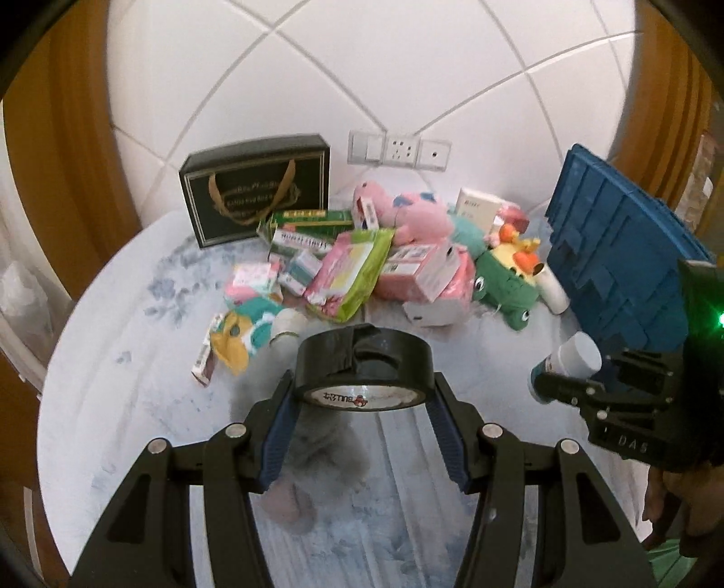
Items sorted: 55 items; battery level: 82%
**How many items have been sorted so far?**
So far, 55 items have been sorted.

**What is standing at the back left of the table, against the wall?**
A dark box with a gold handle

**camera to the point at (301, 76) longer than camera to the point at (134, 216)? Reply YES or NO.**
NO

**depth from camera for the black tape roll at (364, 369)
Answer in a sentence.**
From the viewpoint of this photo, the black tape roll at (364, 369) is 3.3 in away.

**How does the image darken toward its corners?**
The extreme corners fade to black, like a vignette from a wide lens.

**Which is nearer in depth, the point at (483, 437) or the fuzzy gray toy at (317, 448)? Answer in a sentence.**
Looking at the point at (483, 437) and the fuzzy gray toy at (317, 448), the camera sits closer to the point at (483, 437).

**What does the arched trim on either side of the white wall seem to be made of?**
Wood

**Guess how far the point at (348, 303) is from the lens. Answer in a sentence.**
The point at (348, 303) appears at a camera distance of 14.2 in.

